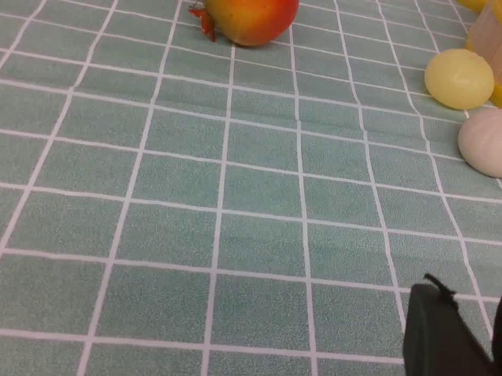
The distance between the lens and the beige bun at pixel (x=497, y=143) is 32 cm.
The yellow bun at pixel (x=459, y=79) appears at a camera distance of 37 cm.
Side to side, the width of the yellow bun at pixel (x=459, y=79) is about 5 cm.
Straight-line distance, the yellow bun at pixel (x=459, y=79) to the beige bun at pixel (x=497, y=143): 7 cm.
